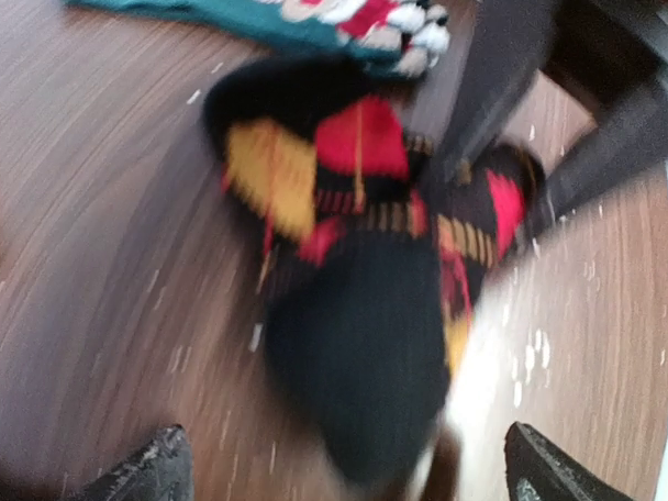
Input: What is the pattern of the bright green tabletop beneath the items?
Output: The tabletop is not bright green; it is brown with a wood-grain pattern.
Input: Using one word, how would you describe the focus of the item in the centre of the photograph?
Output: Blurry
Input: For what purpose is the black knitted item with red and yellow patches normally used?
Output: It appears to be a sock, which is normally worn on the foot for warmth and comfort.
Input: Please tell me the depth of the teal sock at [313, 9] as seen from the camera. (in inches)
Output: 6.6
